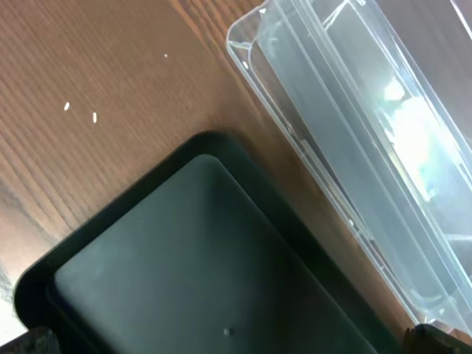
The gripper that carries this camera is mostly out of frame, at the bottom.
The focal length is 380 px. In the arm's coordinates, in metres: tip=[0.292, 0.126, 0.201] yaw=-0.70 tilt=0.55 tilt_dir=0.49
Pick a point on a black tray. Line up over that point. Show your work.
Black tray: at (210, 318)
Spot straight below the gripper: (168, 268)
Gap right in the image ≈ 0.034 m
Gap up in the image ≈ -0.038 m
Image right, in the arm's axes = (cos(yaw), sin(yaw)) = (cos(-0.70), sin(-0.70)) = (0.765, -0.644)
Image up, in the arm's axes = (-sin(yaw), cos(yaw)) = (0.644, 0.765)
Move = gap right · image right + gap up · image up = 0.034 · (0.765, -0.644) + (-0.038) · (0.644, 0.765) = (0.002, -0.051) m
New position = tip + move = (0.292, 0.126) + (0.002, -0.051) = (0.294, 0.075) m
Length of the move = √(0.002² + (-0.051)²) = 0.051 m
Lined up before moving (within 0.02 m)? 0.051 ≥ 0.02, so no
